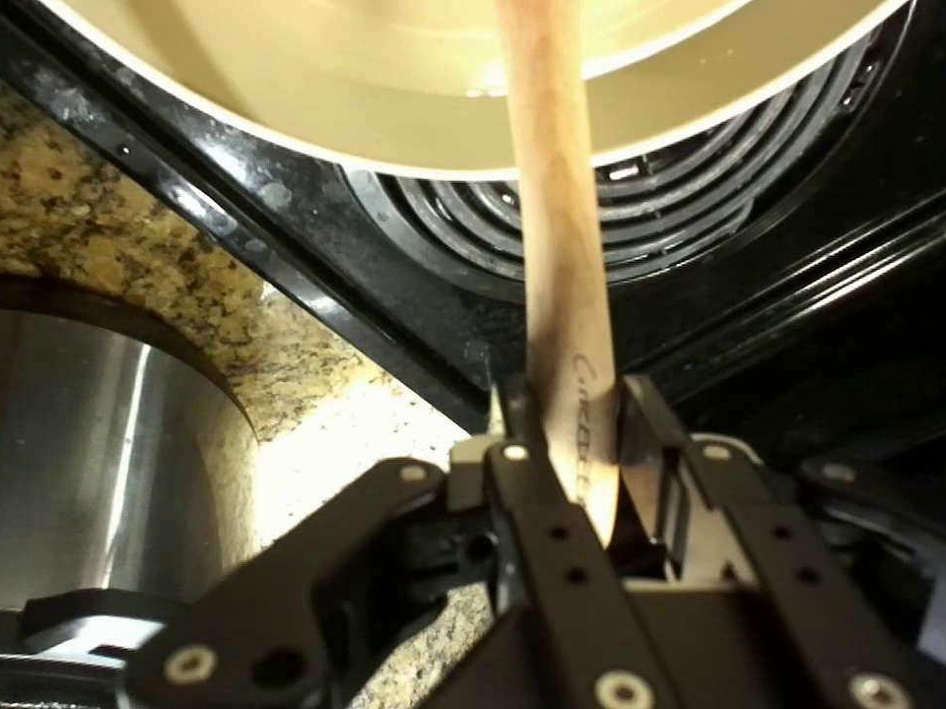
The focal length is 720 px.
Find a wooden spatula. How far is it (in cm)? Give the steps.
Position in the image: (569, 313)
Opposite edges: (525, 274), (603, 267)
Size in the image = √((603 − 525)² + (274 − 267)²) = 78 px
Physical size ≈ 1.7 cm
Distance = focal length × physical size / size in the image = 720 × 1.7 / 78 = 15.7 cm
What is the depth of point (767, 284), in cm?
37.1
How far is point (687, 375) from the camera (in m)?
0.39
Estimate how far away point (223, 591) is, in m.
0.09
